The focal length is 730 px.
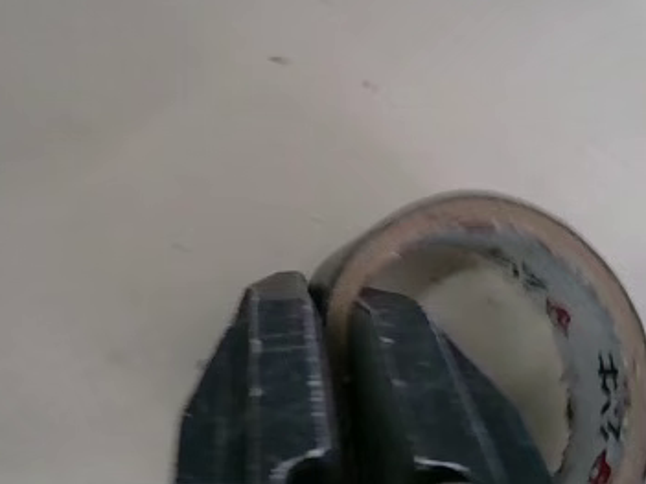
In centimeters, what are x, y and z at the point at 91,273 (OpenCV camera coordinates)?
(-3.6, 0.5, 11.2)

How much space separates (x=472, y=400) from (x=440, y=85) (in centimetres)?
7.1

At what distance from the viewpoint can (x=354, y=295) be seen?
10.2 centimetres

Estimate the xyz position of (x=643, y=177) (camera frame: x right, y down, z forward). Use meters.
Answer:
(0.056, -0.011, 0.133)

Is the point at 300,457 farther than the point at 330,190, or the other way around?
the point at 330,190

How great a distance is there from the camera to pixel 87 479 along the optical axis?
4.18 inches

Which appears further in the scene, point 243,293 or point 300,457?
point 243,293

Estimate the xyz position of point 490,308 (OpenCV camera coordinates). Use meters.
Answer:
(0.027, 0.011, 0.119)

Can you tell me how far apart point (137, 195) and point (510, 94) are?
0.220 feet

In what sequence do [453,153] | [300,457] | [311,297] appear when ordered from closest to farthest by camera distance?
[300,457] < [311,297] < [453,153]

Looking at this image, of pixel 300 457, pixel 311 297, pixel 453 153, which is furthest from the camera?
pixel 453 153

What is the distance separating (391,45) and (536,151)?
3.1 centimetres

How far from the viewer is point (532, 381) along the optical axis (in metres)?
0.12

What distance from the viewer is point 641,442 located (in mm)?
110

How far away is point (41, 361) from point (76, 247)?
0.02 m

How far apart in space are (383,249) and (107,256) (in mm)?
43

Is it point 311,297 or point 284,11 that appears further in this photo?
point 284,11

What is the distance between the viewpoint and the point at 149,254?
0.11 m

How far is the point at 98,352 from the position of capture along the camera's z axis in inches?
4.33

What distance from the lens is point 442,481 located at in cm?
6.5

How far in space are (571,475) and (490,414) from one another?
53 millimetres

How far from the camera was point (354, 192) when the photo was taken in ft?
0.40

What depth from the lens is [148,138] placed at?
118mm
